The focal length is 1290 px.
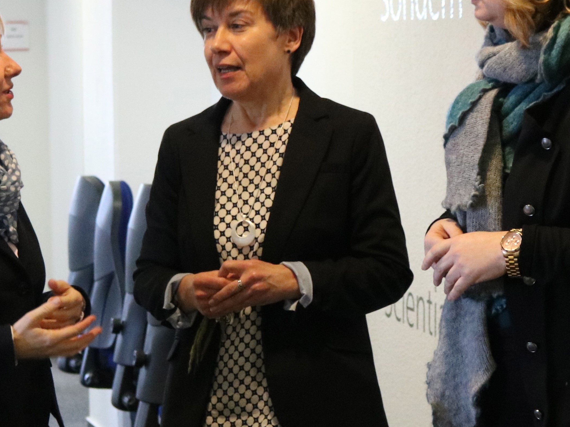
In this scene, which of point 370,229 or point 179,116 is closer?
point 370,229

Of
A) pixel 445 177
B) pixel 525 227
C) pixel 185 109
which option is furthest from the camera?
pixel 185 109

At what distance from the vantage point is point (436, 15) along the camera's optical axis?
10.4 ft

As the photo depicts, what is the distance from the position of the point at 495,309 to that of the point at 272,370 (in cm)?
38

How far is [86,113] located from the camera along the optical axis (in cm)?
593

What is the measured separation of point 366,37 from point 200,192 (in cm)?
158

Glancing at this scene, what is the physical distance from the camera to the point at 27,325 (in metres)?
2.05

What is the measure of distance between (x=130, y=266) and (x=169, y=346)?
0.47 m

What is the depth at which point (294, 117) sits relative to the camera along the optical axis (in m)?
2.21

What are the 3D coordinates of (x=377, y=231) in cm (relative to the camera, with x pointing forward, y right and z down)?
(215, 15, 3)

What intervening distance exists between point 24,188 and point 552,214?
20.2ft

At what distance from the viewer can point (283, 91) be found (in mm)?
2224

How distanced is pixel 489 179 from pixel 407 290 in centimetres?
112

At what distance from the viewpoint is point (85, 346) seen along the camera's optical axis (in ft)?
6.93

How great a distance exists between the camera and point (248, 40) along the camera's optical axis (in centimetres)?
216

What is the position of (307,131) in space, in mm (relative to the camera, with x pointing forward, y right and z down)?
(2164, 39, -137)

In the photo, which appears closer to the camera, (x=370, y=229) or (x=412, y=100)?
(x=370, y=229)

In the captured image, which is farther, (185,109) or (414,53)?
(185,109)

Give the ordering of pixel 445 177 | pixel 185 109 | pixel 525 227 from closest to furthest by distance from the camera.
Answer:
pixel 525 227 < pixel 445 177 < pixel 185 109

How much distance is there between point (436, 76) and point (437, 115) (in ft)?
0.32

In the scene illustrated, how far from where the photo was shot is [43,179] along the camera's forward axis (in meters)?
8.09

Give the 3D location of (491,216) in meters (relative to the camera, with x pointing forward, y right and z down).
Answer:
(1.98, 0.32, 0.00)

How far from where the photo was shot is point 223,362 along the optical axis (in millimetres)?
2145
